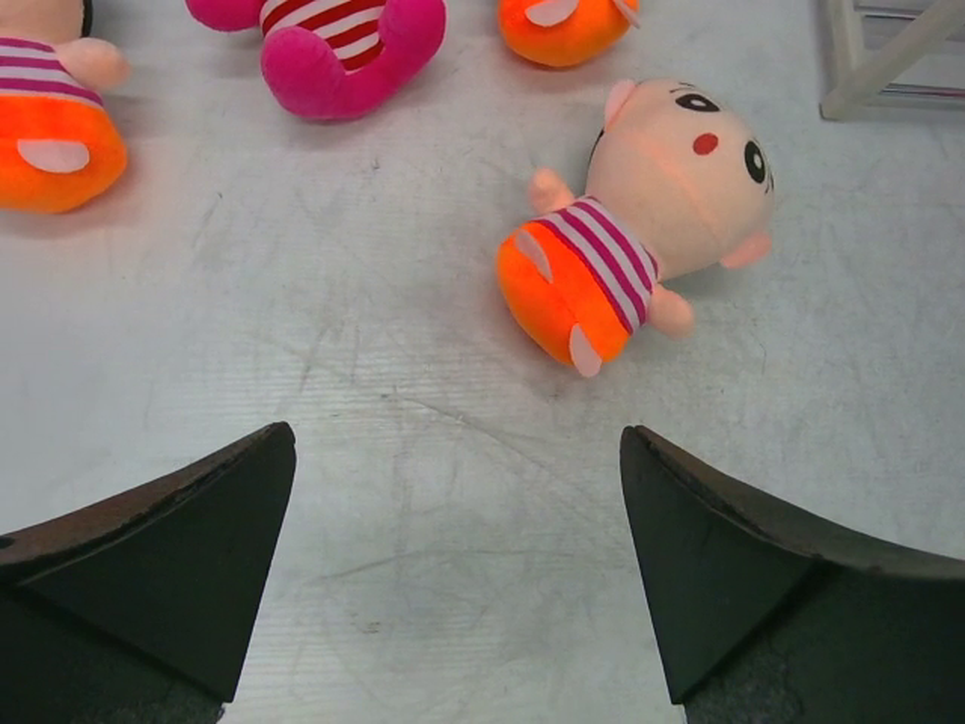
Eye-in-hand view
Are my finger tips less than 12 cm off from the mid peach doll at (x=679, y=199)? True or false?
False.
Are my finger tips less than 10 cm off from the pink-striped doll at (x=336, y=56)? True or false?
False.
